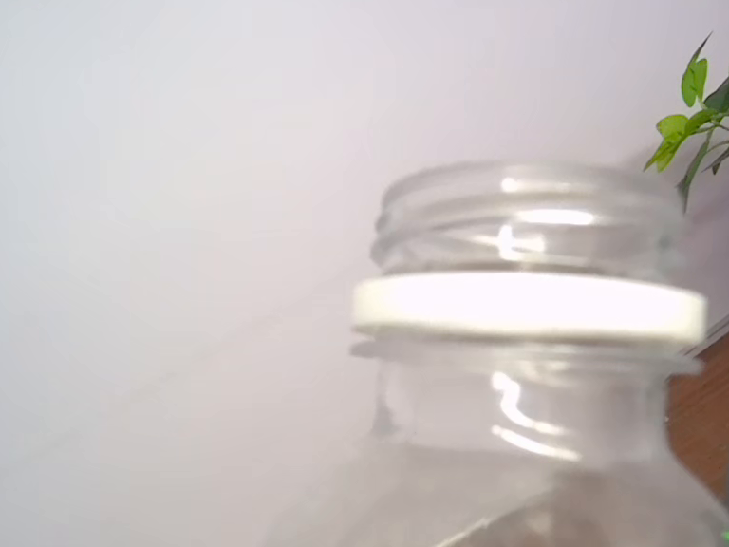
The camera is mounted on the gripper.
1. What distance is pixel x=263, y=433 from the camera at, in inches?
24.1
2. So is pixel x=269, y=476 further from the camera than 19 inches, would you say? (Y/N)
Y.
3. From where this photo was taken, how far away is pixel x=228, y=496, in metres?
0.607
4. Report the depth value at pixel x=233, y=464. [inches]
23.8
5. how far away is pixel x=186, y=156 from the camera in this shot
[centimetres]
57.0
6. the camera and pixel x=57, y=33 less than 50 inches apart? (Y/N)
Y.
